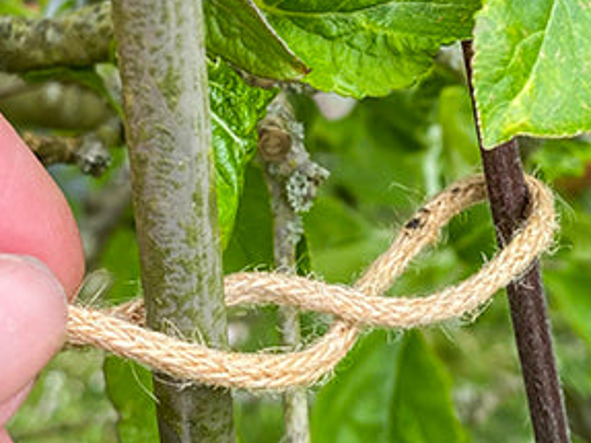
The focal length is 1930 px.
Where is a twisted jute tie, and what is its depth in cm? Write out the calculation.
Position in the image: (328, 303)
Edge pixels: (68, 341), (554, 233)
Span in the image = √((554 − 68)² + (341 − 233)²) = 498 px
True span ≈ 6.7 cm
Depth = focal length × true span / span in the image = 1930 × 6.7 / 498 = 26.0 cm
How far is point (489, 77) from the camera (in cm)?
23.4
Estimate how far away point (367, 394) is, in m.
0.405
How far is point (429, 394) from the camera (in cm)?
40.1
